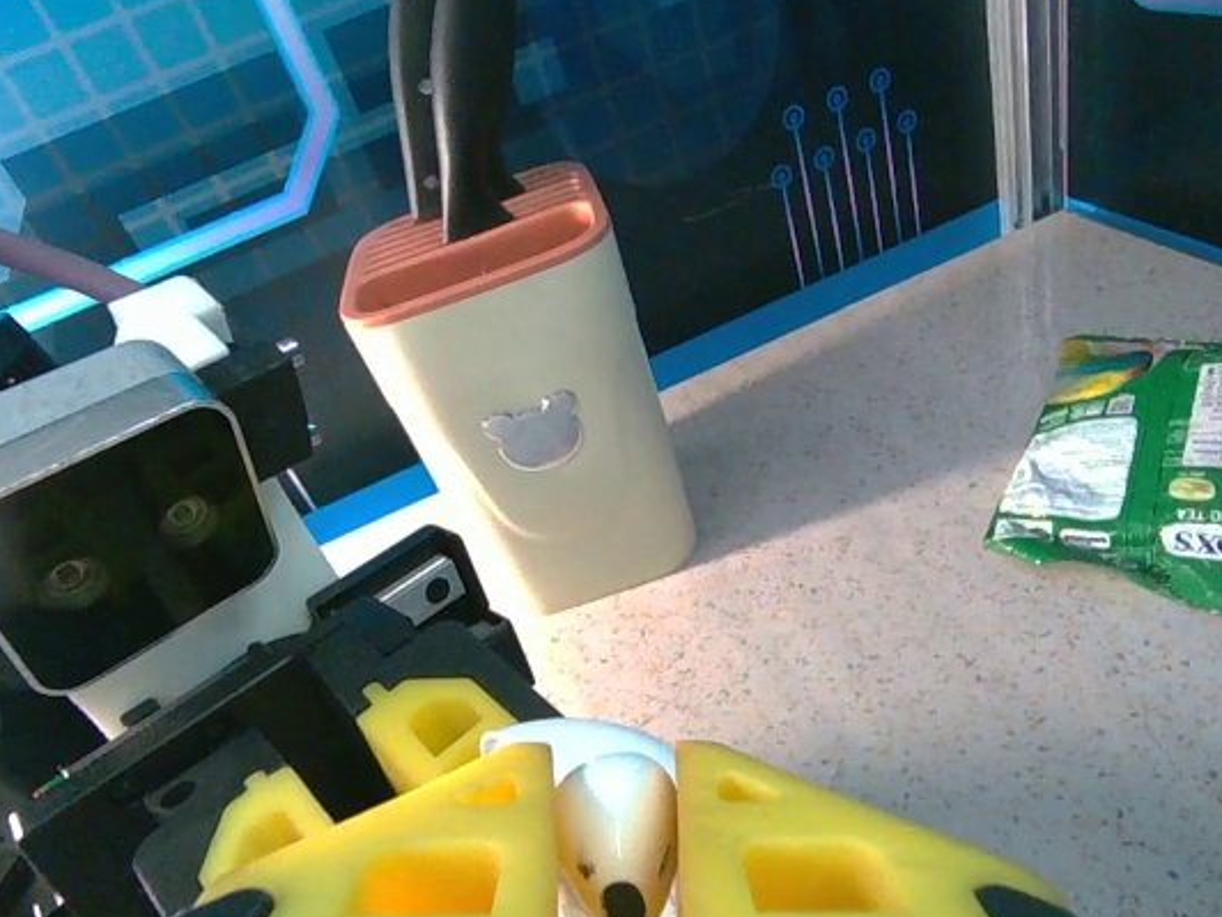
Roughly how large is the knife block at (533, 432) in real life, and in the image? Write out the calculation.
Real size ≈ 20.6 cm
Edges: (466, 239), (592, 599)
Size in the image = √((592 - 466)² + (599 - 239)²) = 381 px
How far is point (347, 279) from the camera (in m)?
0.444
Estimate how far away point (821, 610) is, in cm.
45.3
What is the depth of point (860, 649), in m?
0.427
